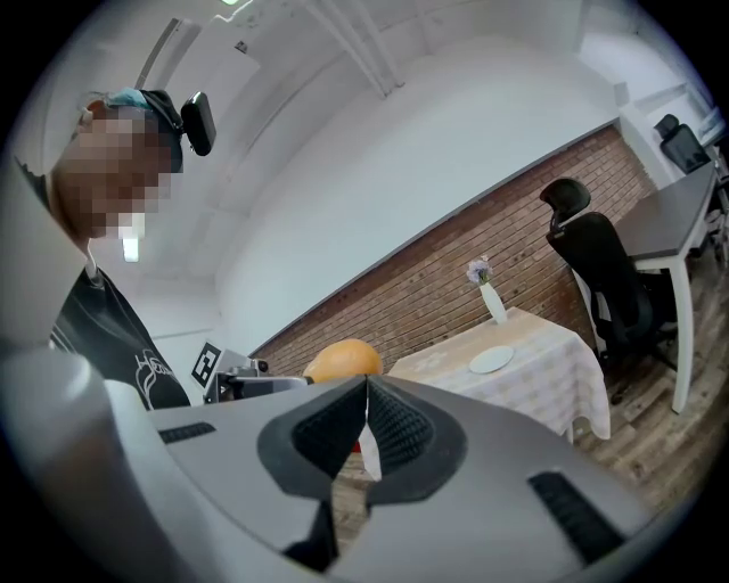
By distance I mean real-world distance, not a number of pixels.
As the crow flies, the spot at pixel <240, 257> to the spot at pixel <416, 177> is 2.48 meters.
The nearer to the camera, of the spot at pixel <437, 273> and the spot at pixel <243, 260>, is the spot at pixel <437, 273>.
Relative to the camera, the spot at pixel <327, 141> sits at a depth of 1.41 meters.
The spot at pixel <270, 362> appears at a camera distance of 2.17 meters.
From the viewpoint of this photo, the spot at pixel <240, 257> is 2.18 meters away.
The actual distance between the spot at pixel <327, 141> and the spot at pixel <270, 362> is close to 2.83 meters.
The distance from the camera to the spot at pixel <385, 295> is 1.34 meters.
